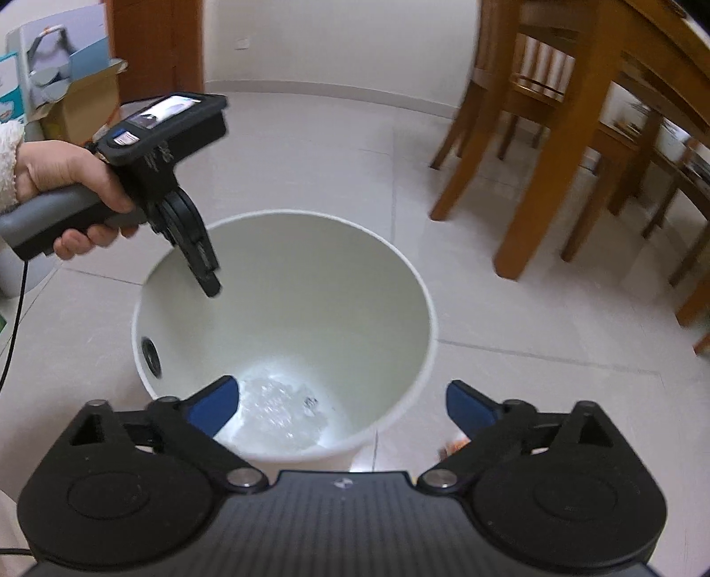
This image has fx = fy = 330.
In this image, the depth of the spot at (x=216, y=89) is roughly 1.678 m.
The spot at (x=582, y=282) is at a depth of 0.782 m.
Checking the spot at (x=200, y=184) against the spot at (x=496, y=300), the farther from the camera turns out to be the spot at (x=200, y=184).
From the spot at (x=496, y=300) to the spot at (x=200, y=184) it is 0.835 m.
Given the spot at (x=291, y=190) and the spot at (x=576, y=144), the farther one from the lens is the spot at (x=291, y=190).
